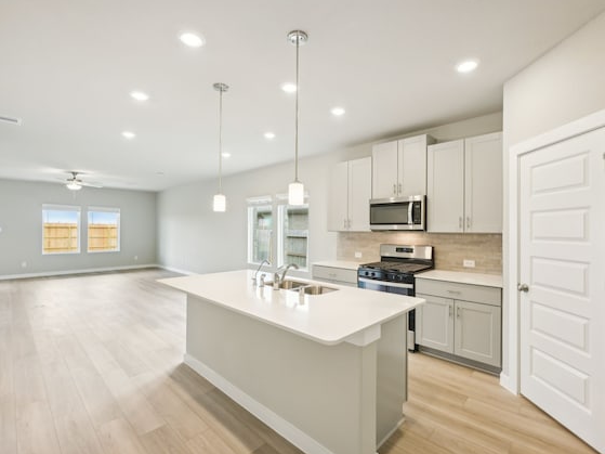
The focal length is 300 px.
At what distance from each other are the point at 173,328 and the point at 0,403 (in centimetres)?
191

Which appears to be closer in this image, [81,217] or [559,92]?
[559,92]

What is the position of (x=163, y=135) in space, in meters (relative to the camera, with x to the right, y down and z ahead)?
(-1.98, -1.30, 4.43)

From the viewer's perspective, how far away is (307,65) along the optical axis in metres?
2.46

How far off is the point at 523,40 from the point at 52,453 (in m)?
4.14

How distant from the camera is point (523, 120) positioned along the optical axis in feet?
8.13

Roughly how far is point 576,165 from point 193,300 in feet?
11.2

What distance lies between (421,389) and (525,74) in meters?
2.79

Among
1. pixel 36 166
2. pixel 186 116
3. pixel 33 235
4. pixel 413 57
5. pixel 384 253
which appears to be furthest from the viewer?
pixel 33 235

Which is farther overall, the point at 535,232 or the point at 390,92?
the point at 390,92

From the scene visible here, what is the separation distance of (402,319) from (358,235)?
2.59 m

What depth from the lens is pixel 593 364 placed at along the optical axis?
74.7 inches

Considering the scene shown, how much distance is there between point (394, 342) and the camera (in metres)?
2.14

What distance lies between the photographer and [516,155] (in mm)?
2532

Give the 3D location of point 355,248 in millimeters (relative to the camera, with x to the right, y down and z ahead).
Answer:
(841, 342, 4779)

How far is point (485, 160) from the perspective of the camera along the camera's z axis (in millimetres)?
3160

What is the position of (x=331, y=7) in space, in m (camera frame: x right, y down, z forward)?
(0.18, -1.30, 1.80)

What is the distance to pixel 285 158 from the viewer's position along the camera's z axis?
5.77m

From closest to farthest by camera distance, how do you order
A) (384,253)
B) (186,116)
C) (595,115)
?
(595,115), (186,116), (384,253)

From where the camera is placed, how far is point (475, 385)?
8.94 feet

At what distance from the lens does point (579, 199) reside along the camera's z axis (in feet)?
6.55

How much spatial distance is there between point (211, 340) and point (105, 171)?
596cm

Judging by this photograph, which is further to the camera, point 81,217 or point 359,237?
point 81,217
